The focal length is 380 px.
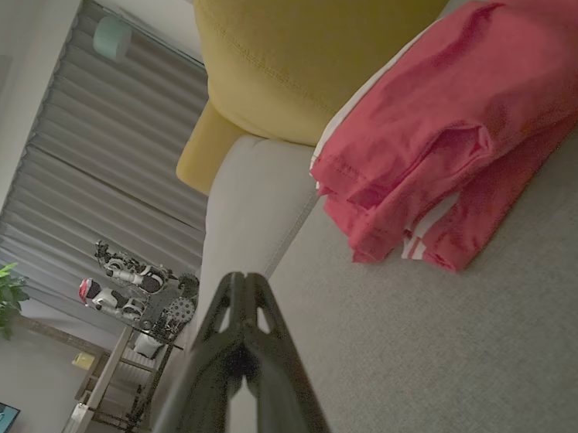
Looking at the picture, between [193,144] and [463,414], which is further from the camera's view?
[193,144]

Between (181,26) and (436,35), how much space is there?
241.3 cm

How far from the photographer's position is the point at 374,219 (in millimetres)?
233

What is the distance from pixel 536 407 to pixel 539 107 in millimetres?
131

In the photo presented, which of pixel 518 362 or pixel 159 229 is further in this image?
pixel 159 229

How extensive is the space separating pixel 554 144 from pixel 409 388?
0.15 meters

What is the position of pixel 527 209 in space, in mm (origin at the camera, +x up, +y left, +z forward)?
(3, -124, 216)

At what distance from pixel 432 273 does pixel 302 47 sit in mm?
456

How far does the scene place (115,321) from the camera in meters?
3.96

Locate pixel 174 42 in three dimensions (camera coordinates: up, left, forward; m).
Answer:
(1.386, 0.913, 3.076)

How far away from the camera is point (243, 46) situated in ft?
1.96

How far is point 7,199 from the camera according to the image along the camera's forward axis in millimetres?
3504

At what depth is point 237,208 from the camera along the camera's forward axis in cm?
117.8

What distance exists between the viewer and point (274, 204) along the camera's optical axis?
2.644ft

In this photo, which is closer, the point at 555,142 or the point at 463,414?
the point at 463,414

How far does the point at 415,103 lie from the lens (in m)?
0.26

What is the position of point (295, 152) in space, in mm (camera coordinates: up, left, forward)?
(155, -15, 967)

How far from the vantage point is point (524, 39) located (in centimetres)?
22.6

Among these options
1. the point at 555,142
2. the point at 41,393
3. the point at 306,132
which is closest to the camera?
the point at 555,142

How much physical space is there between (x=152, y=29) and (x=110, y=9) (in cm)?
57.8

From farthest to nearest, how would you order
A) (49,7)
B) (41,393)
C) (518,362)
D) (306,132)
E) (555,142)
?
(49,7)
(41,393)
(306,132)
(555,142)
(518,362)

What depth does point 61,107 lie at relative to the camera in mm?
3458

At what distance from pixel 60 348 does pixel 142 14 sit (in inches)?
114.83
